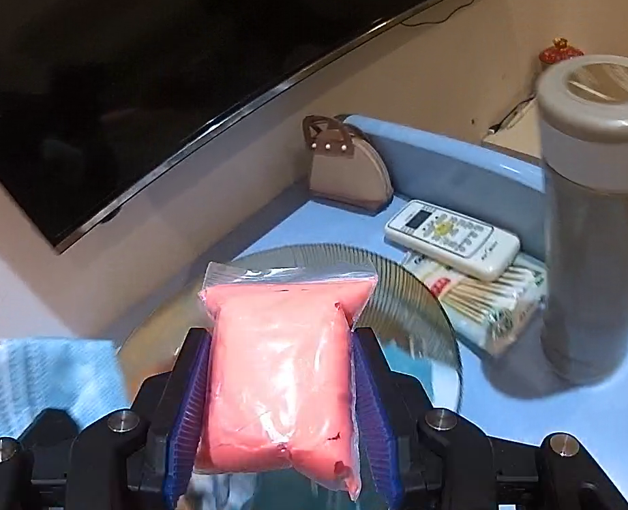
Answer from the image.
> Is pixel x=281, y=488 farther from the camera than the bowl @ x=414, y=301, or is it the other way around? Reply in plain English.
The bowl @ x=414, y=301, by depth.
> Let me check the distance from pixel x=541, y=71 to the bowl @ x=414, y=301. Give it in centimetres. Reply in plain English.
It comes to 80.4 cm.
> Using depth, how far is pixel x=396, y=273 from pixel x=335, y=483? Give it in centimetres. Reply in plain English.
About 22.3 cm, straight-line.
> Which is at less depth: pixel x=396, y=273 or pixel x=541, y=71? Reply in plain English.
That would be pixel x=396, y=273.
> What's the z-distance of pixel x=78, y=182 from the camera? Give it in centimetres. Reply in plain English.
Estimated at 32.5 cm.
